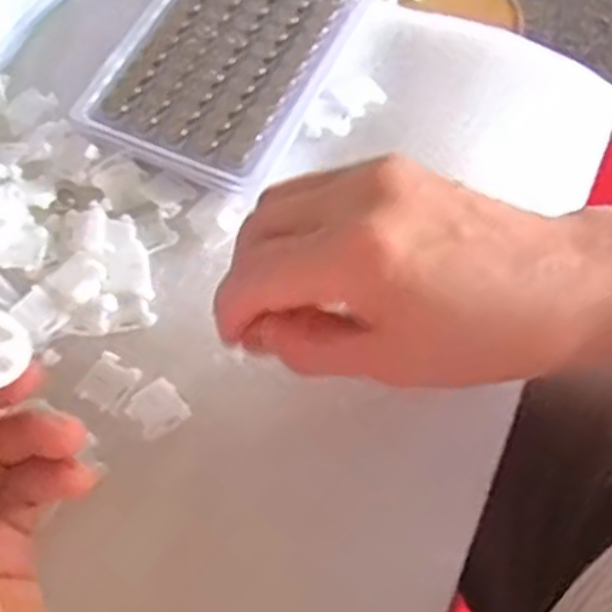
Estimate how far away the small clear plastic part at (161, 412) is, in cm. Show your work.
Edge pixels: (130, 420), (174, 386)
Actual size ≈ 2.2 cm
Size in the image = √((174 − 130)² + (420 − 386)²) = 56 px
Focal length ≈ 830 px
Distance = focal length × actual size / size in the image = 830 × 2.2 / 56 = 32.6 cm
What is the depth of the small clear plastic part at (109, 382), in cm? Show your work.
Edge pixels: (117, 355), (84, 400)
Actual size ≈ 2.2 cm
Size in the image = √((117 − 84)² + (400 − 355)²) = 56 px
Distance = focal length × actual size / size in the image = 830 × 2.2 / 56 = 32.6 cm
